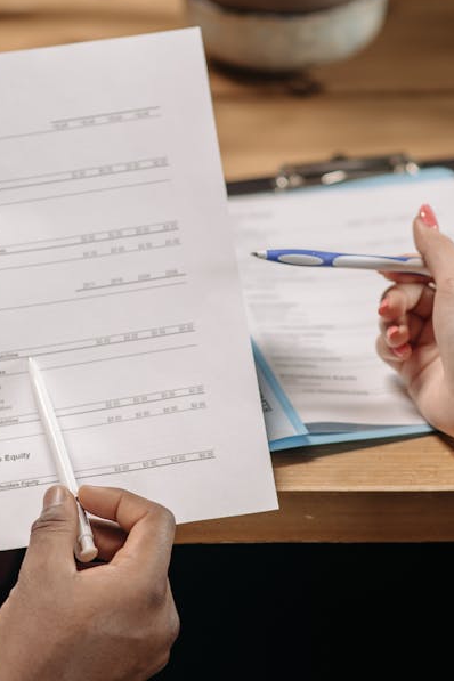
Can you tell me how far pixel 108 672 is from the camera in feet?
2.37

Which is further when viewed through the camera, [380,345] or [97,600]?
[380,345]

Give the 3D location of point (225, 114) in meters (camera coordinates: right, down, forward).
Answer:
(0.00, -0.23, 1.22)

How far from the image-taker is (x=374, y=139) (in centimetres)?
116

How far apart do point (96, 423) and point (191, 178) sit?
178 mm

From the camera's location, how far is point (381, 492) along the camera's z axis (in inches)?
31.3

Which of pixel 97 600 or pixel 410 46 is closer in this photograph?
pixel 97 600

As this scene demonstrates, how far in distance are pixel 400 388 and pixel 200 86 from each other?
0.26m

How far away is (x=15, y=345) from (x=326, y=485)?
0.22 meters

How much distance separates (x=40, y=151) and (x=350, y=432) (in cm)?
29

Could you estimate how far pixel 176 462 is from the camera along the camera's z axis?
0.79 m

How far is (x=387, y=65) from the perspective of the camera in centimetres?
131

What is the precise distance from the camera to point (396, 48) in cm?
135

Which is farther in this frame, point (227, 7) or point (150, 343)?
point (227, 7)

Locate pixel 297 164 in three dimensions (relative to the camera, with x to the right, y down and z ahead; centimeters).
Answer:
(6, -16, 110)

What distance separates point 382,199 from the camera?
1.03 metres

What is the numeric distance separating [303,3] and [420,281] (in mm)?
463

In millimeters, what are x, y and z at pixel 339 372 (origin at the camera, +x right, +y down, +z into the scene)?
(81, 23, 882)

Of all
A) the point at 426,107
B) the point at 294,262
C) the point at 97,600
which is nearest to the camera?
the point at 97,600

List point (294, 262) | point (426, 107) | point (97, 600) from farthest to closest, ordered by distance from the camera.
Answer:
point (426, 107) > point (294, 262) > point (97, 600)

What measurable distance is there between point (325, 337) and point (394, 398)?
3.0 inches

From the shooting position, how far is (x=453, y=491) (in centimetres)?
80

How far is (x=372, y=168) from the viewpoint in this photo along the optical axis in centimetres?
109
